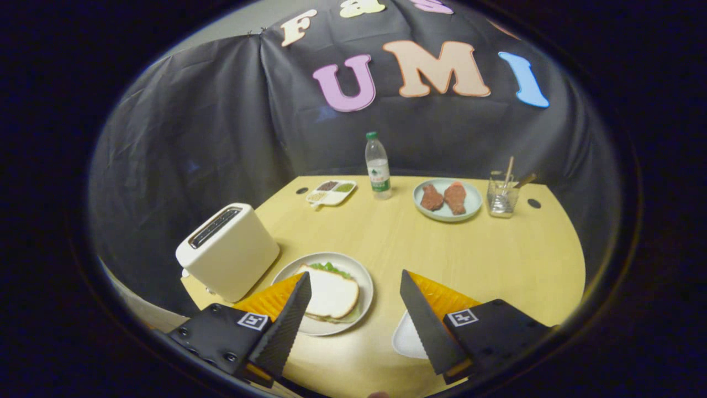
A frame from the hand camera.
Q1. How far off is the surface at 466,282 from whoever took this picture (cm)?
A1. 27.8

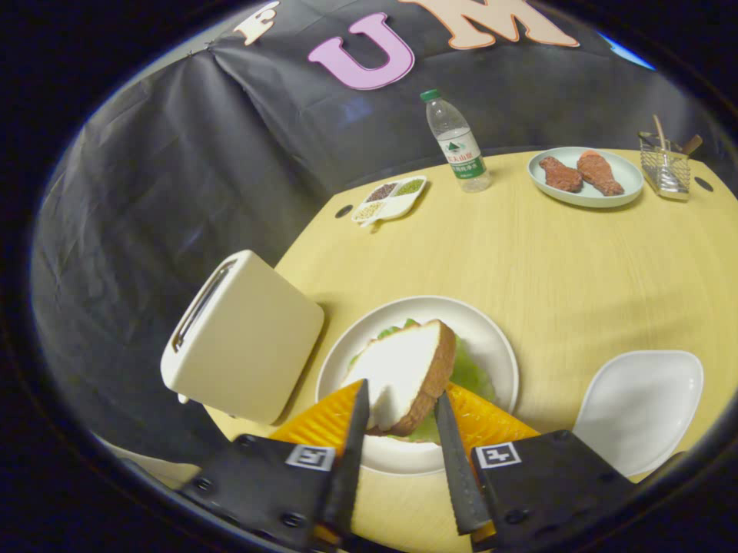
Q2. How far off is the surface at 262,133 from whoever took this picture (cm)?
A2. 72.0

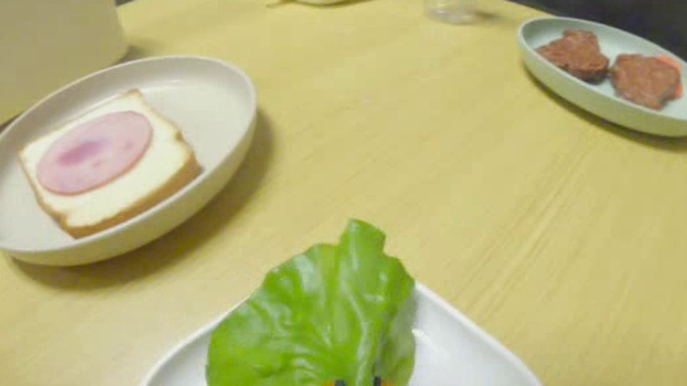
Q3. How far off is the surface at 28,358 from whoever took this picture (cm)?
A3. 17.1

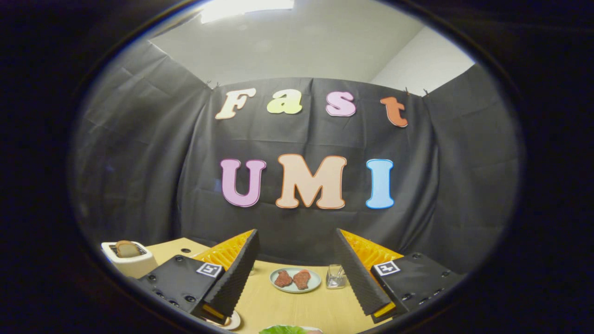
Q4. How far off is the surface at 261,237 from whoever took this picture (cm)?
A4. 75.9

